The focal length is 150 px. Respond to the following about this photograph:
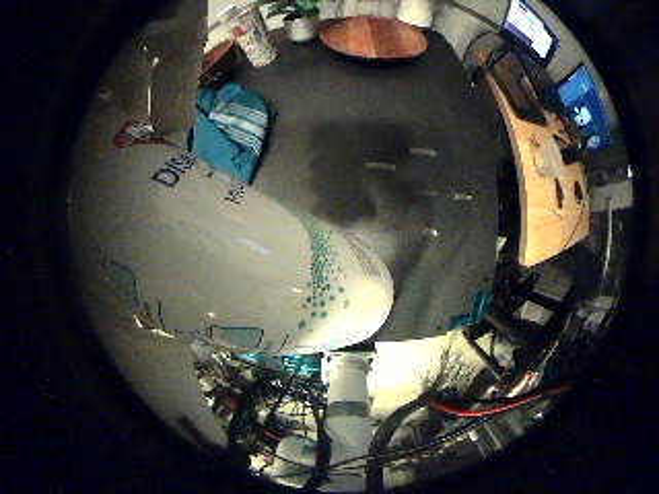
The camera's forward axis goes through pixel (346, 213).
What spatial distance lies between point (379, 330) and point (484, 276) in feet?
0.76

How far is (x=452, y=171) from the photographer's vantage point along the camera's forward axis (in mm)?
243

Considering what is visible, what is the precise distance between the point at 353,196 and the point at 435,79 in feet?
1.13

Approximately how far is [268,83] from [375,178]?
0.34 m

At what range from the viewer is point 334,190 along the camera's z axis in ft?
0.81

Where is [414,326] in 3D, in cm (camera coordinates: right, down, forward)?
(11.8, 21.6, 22.9)

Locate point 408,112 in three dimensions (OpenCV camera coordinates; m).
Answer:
(0.110, -0.185, 0.253)

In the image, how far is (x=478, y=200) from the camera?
0.24m

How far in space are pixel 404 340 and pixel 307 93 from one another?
0.52m

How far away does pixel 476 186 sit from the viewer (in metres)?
0.24

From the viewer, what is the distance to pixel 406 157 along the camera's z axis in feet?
0.81

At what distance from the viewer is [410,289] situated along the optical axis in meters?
0.23

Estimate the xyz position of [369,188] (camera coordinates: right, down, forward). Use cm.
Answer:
(3.0, -3.4, 24.6)

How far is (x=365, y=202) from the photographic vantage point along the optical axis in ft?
0.80

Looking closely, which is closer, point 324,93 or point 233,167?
point 233,167

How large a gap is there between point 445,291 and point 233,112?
51.3cm

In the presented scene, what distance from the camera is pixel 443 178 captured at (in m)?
0.24

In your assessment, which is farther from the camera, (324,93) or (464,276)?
(324,93)

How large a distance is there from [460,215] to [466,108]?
0.25 metres

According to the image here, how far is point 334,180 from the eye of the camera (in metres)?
0.25

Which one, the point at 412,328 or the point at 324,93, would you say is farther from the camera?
the point at 324,93
